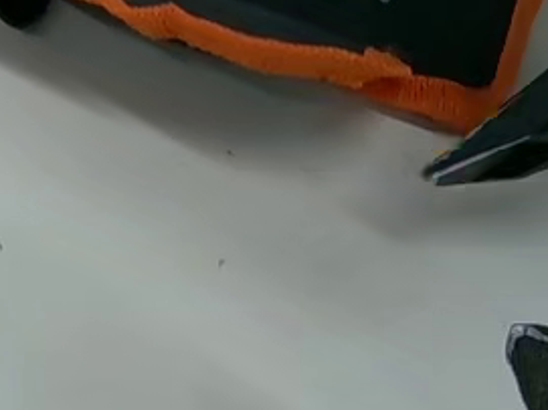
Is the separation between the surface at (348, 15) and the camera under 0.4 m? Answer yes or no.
yes
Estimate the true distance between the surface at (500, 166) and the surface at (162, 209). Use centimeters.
roughly 7.1 cm
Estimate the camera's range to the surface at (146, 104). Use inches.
roughly 7.4 in
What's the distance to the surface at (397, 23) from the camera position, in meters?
roughly 0.217 m
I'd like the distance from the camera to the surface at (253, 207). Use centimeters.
roughly 17.7 cm
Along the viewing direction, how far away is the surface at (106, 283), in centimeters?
roughly 15.6 cm
